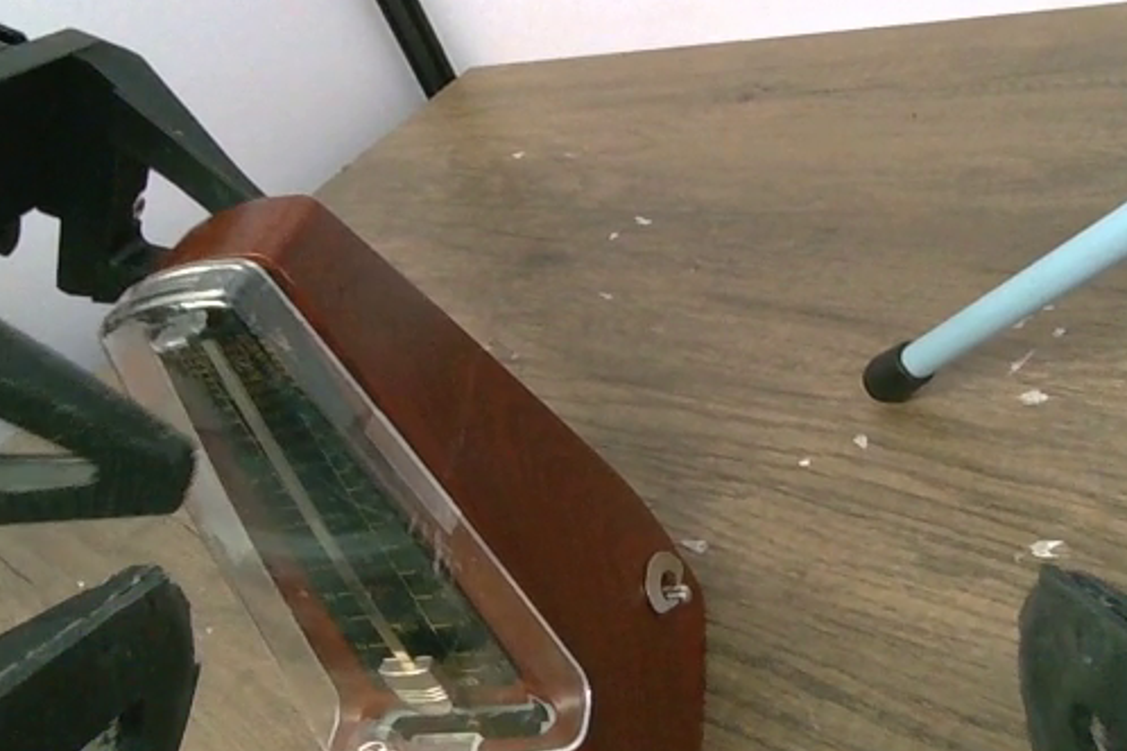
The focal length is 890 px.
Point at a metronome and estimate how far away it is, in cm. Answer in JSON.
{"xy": [474, 609], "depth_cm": 20.6}
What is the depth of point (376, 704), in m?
0.230
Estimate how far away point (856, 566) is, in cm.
29.7
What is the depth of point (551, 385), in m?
0.438
